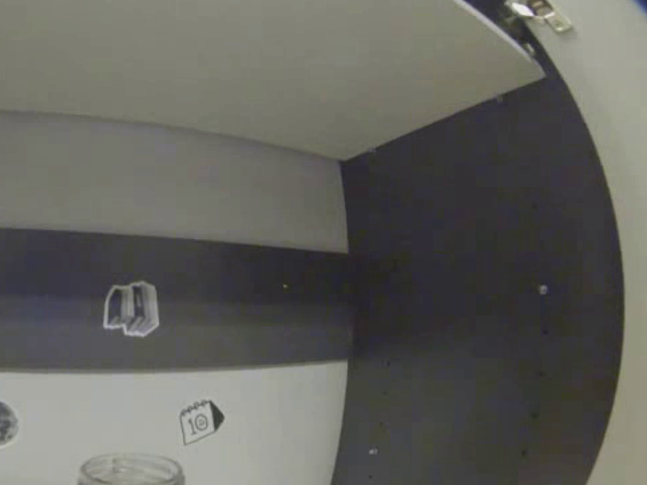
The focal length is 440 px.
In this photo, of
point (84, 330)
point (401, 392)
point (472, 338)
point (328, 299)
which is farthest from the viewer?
point (328, 299)

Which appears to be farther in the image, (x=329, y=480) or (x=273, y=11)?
(x=329, y=480)

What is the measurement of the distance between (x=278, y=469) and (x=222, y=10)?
428 mm

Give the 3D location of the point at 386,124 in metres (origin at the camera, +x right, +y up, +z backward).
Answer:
(0.069, 0.122, -0.395)

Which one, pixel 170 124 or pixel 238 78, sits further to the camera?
pixel 170 124

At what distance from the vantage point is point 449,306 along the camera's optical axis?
0.359 meters

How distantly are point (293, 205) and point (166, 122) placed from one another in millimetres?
152

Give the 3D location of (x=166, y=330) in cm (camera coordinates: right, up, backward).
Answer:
(-12.3, -8.1, -31.8)

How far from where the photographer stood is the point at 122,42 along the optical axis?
228mm

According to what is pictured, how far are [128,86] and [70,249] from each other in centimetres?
15.3

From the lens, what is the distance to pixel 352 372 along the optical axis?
43.3 cm

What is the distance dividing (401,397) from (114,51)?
1.286 ft

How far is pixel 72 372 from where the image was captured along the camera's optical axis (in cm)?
26.2

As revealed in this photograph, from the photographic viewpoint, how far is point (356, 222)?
46.2cm

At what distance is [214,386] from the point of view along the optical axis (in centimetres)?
33.6

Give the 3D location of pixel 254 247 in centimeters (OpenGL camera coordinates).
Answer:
(-6.3, -0.6, -38.7)

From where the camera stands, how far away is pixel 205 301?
13.58 inches

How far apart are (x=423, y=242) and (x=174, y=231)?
0.733ft

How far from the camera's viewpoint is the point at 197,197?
36.3cm

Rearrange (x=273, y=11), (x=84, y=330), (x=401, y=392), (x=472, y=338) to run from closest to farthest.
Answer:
(x=273, y=11) < (x=84, y=330) < (x=472, y=338) < (x=401, y=392)

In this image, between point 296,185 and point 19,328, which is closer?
point 19,328

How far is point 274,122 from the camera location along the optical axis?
1.243 ft

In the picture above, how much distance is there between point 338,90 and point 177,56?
12.9 centimetres
